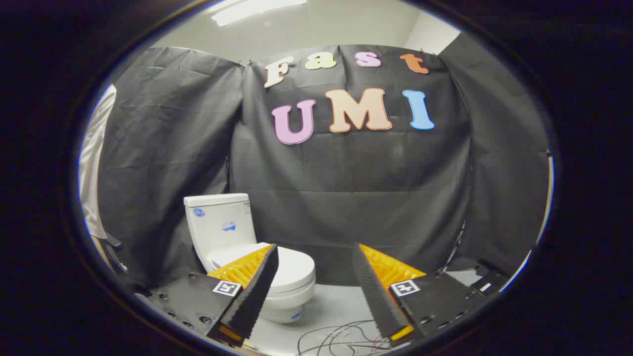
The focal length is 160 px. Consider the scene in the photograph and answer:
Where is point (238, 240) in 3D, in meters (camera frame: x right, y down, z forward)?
(-0.392, 0.306, 0.659)

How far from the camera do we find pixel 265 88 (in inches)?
36.06

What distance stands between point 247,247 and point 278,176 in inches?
19.67

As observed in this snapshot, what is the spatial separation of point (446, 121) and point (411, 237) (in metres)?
0.803

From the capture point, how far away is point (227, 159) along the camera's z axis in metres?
1.006

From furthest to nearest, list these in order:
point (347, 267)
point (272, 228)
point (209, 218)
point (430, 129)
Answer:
point (272, 228)
point (347, 267)
point (430, 129)
point (209, 218)

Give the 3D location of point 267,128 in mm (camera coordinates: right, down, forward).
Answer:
(-345, -412, 949)

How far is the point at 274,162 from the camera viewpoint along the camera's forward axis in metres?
0.952

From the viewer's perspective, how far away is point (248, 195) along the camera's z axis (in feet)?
3.239

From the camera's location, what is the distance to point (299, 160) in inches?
35.71

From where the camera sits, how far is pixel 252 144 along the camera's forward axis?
981mm

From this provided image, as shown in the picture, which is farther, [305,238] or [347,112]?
[305,238]

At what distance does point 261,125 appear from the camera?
0.954 metres

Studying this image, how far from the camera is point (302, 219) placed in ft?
2.999

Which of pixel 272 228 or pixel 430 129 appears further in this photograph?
pixel 272 228

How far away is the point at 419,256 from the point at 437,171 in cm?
58.1

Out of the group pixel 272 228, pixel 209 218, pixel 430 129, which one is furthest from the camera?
pixel 272 228

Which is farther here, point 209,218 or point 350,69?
point 350,69

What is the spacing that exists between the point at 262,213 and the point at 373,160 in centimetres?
75.4

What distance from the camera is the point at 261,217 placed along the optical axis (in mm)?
973

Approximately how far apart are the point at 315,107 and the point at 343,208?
67.0cm

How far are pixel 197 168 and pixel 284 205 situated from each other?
0.615 metres

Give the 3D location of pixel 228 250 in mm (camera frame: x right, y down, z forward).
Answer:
(-420, 343, 590)
